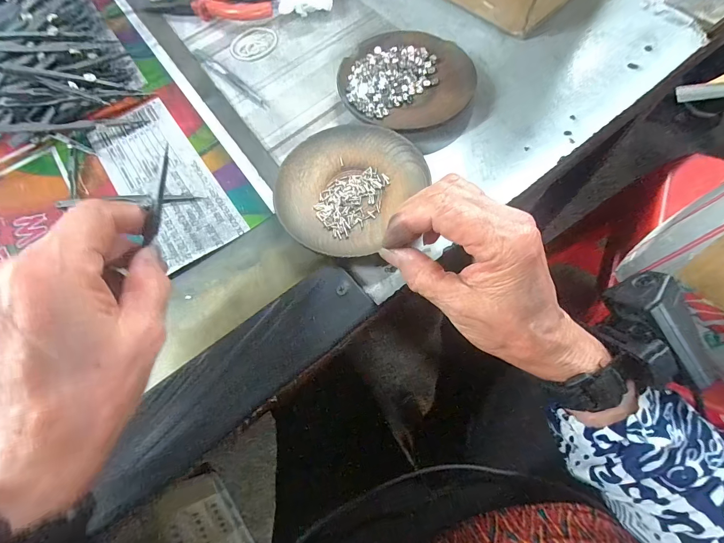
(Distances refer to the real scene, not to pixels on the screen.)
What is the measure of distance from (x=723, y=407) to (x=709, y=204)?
294 mm

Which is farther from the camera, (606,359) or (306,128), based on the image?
(306,128)

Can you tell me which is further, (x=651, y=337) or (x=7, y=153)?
(x=7, y=153)

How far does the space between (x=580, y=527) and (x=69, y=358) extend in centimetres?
34.7

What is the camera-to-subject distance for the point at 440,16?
1.148ft

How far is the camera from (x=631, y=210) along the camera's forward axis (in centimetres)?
48.5

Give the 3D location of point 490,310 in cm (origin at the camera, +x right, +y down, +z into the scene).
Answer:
(6.6, 2.0, 17.9)

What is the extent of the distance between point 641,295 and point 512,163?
0.450 feet

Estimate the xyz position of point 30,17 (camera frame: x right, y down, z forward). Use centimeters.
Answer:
(-28.2, -21.6, 29.5)

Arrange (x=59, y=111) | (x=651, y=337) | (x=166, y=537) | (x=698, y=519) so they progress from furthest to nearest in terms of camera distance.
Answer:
(x=166, y=537) > (x=59, y=111) > (x=698, y=519) > (x=651, y=337)

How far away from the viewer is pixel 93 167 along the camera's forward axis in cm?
29.5

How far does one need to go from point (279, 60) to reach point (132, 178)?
0.177 meters

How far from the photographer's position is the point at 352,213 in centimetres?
26.0

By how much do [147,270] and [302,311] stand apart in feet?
0.297

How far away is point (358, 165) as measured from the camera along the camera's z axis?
0.913 ft

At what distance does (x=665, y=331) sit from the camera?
19.0 centimetres

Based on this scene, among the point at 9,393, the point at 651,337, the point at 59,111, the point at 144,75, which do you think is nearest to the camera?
the point at 9,393

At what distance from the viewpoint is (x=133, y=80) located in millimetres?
328

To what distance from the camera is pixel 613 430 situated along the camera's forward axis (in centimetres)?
20.6

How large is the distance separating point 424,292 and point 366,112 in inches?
6.89

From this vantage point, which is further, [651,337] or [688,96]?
[688,96]

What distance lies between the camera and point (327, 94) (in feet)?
1.038

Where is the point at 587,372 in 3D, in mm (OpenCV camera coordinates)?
(126, 57, 194)
